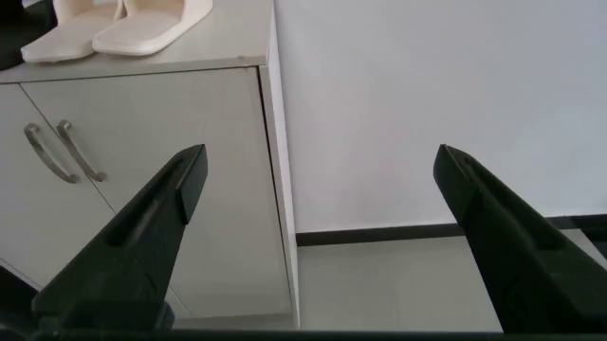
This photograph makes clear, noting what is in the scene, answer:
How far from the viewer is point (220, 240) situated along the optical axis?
2.219 ft

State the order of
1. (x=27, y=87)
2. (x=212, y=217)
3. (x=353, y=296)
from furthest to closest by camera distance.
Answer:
(x=353, y=296)
(x=212, y=217)
(x=27, y=87)

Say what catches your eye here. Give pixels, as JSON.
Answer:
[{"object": "bare wall", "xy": [427, 96]}]

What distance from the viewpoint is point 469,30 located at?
2.242 feet

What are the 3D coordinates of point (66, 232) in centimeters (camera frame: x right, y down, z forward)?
(-47.8, 13.0, 61.9)

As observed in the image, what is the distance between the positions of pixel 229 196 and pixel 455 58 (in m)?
0.606

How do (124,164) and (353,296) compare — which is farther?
(353,296)

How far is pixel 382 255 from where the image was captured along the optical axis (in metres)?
1.066

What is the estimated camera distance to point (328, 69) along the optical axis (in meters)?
0.720

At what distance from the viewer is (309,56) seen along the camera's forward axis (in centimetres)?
69.3

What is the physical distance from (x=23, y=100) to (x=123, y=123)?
115 mm

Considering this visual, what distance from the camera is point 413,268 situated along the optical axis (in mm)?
1037

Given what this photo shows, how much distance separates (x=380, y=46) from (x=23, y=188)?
0.734 m

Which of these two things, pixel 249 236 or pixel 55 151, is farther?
pixel 249 236

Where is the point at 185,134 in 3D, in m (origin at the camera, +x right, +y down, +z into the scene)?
(-0.171, -0.050, 0.448)

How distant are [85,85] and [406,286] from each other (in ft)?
3.260

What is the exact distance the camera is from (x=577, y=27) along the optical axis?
68.5cm

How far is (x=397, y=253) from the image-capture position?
1.069 m
